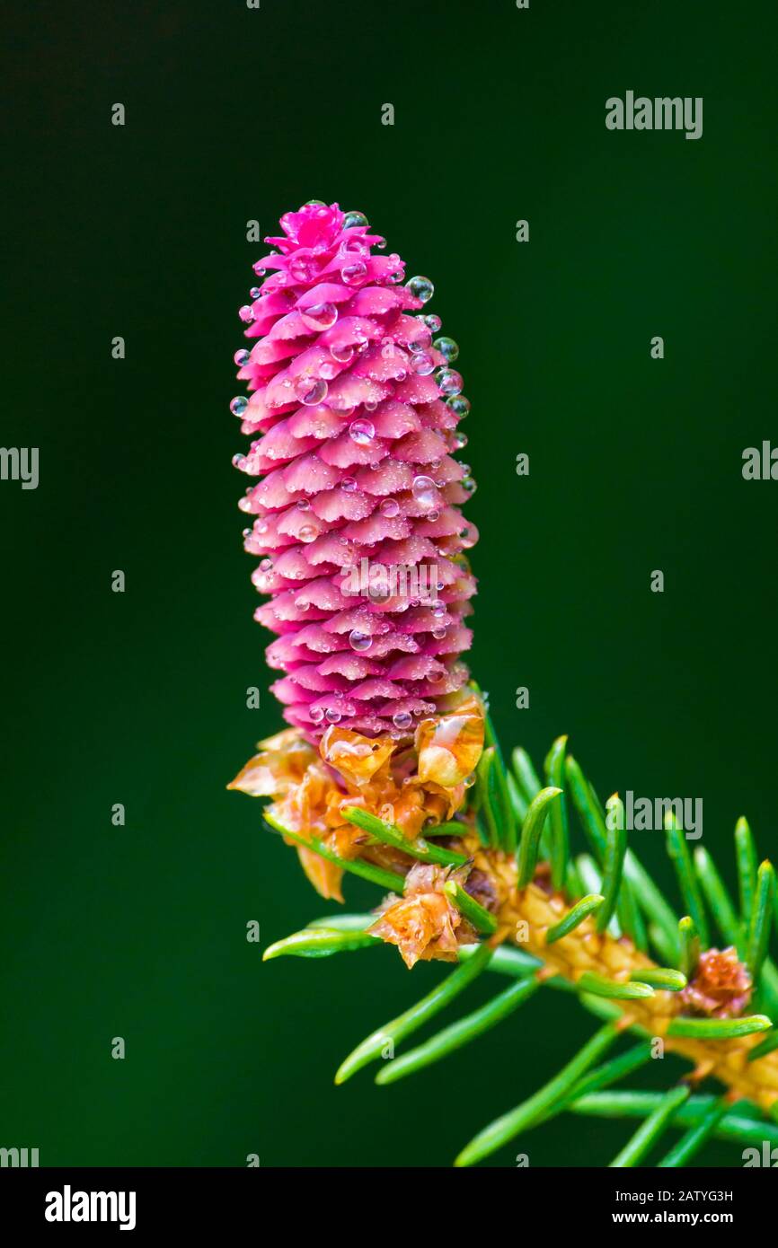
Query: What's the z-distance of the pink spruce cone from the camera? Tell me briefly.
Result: In this image, the depth of the pink spruce cone is roughly 13.5 cm.
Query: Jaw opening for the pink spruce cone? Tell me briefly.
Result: The real width of the pink spruce cone is roughly 1.7 cm.
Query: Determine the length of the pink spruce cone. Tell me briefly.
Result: Lengthwise, the pink spruce cone comes in at around 4.1 cm.
